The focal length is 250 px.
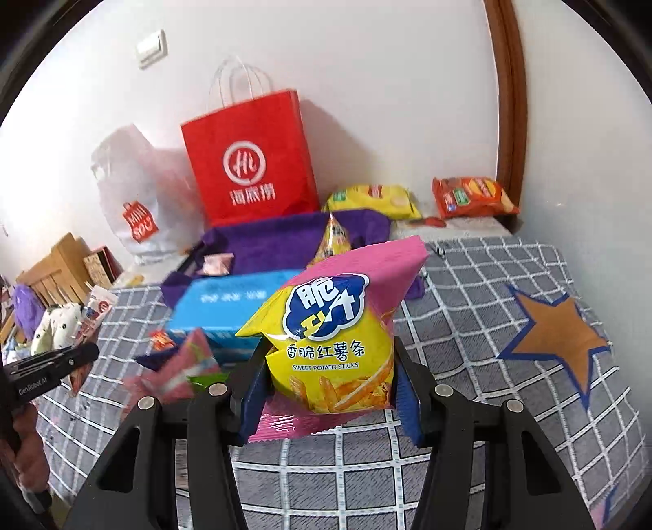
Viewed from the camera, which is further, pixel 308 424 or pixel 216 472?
pixel 308 424

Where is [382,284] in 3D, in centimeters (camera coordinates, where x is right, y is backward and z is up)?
(2.1, -10.1, -0.3)

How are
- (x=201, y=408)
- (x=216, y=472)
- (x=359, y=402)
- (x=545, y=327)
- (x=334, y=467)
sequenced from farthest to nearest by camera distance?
(x=545, y=327) > (x=334, y=467) > (x=359, y=402) > (x=201, y=408) > (x=216, y=472)

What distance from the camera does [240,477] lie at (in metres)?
0.14

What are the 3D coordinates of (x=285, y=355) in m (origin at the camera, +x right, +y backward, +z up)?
(-0.017, -0.090, -0.029)

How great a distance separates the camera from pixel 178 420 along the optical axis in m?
0.06

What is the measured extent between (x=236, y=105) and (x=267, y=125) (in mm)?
70

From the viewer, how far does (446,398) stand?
6.9cm

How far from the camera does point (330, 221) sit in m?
0.35

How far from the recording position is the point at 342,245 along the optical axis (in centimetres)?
33.9

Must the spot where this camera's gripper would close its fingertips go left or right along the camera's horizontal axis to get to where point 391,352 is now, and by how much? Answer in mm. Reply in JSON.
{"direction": "right", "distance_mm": 22}

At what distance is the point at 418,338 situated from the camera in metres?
0.24

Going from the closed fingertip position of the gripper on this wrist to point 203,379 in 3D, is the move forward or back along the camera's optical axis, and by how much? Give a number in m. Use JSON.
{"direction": "forward", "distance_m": 0.060}

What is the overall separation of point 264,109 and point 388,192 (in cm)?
28.7

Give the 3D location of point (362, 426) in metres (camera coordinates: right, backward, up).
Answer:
(0.026, -0.179, -0.122)

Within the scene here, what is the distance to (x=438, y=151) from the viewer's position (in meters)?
0.48

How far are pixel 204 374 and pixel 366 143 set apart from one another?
506 mm

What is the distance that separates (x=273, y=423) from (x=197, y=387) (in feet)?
0.39

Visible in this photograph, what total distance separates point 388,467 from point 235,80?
648 mm

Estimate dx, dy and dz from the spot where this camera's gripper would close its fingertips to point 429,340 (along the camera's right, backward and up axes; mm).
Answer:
(99, -108, -28)

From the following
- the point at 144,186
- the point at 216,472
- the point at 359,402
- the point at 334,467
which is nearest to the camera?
the point at 216,472

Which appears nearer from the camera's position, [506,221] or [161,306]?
[161,306]

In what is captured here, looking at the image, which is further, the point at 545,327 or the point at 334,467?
the point at 545,327

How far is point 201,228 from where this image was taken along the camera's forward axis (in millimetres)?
495

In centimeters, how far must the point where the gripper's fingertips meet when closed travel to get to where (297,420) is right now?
4.3

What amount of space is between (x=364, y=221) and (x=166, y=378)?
374 millimetres

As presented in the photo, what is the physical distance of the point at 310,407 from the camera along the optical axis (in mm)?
92
